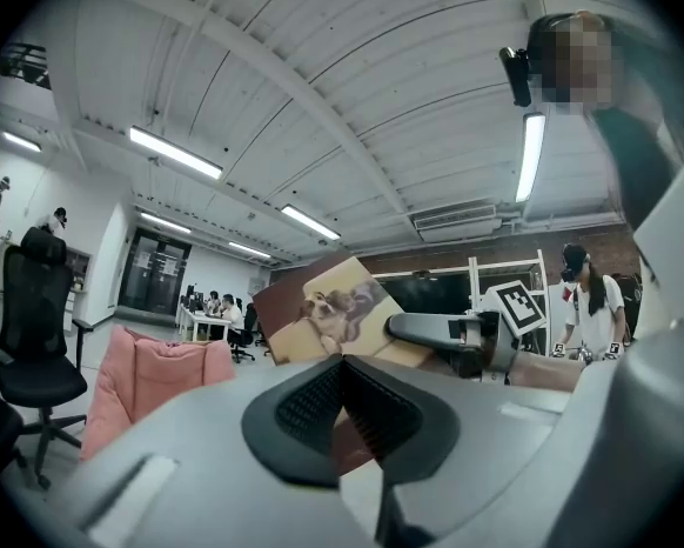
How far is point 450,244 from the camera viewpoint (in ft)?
10.34

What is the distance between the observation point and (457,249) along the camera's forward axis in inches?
119.86

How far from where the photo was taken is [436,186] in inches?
87.96

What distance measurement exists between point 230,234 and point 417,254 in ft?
15.23

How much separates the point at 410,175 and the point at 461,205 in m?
1.04

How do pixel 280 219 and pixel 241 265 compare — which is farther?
pixel 241 265

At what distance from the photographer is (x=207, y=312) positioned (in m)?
2.76

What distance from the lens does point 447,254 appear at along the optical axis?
3148 mm

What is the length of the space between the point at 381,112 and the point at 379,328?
6.640 ft

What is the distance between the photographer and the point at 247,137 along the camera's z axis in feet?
5.35

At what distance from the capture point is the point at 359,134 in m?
1.62

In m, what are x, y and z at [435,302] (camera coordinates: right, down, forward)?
(1.403, 0.439, 2.478)

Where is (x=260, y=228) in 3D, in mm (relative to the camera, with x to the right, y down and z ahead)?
(-1996, -1101, 4039)

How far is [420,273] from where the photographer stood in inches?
104.76

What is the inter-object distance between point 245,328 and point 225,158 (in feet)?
9.54

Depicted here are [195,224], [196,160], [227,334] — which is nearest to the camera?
[196,160]

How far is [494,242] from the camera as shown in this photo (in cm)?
265.3

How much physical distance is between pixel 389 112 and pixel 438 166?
0.97 m

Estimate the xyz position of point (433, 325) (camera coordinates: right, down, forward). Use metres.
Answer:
(0.095, 0.054, 0.171)

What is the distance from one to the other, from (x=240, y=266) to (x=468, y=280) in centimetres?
573.9

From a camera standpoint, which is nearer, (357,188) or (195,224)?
(357,188)

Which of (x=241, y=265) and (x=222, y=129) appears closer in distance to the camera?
(x=222, y=129)

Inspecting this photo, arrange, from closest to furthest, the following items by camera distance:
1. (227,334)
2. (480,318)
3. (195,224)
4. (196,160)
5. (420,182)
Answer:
(480,318) → (196,160) → (420,182) → (227,334) → (195,224)
